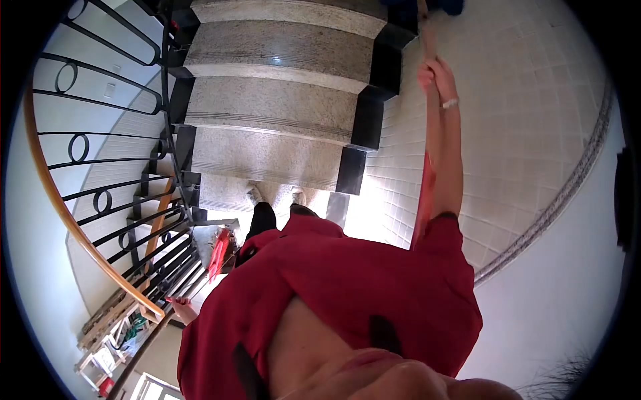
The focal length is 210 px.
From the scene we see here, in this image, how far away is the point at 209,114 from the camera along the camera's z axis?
0.869 m

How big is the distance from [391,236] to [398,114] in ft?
1.727

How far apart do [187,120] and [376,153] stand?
102.9cm

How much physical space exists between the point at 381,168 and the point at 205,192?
1.139 metres

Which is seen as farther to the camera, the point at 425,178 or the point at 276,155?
the point at 276,155

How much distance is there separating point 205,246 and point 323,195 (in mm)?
845

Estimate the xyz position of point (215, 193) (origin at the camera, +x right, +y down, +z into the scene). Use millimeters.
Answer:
(-712, -42, 1277)

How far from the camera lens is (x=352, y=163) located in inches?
45.80

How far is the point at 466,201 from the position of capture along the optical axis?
0.398m

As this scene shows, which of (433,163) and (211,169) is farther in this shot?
(211,169)

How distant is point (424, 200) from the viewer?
0.309 meters

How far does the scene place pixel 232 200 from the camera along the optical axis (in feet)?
4.239

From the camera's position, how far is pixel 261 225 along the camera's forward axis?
0.918 meters

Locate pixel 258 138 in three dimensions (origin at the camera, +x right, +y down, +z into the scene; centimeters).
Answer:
(-34.7, -34.7, 109.1)

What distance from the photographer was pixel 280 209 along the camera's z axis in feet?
4.362

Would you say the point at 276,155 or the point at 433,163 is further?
the point at 276,155

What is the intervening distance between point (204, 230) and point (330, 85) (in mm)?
1037

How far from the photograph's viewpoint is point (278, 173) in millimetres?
1142

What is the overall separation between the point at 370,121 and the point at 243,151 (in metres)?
0.716

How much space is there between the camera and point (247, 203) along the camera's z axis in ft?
4.229

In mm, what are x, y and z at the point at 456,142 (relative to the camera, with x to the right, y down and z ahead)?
(251, -106, 303)
